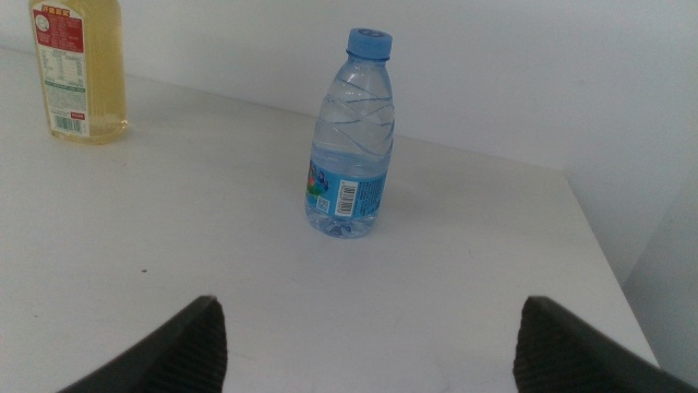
**How do I get my jaws over to the yellow juice bottle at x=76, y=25? Need all three directions. I need it in centimetres. Answer in JSON. Count right and down and forward as positive.**
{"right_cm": -23.7, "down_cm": -6.5, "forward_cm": 33.9}

**Quick one: in the hand's frame, is the blue cap up or down from the tool line, and how far in centimetres? Answer in JSON. Positive means down.**
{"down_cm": -5.3}

**What's the along-axis gap between the gripper tips and the blue cap in centimetres? Answer in JSON.**
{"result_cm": 26.5}

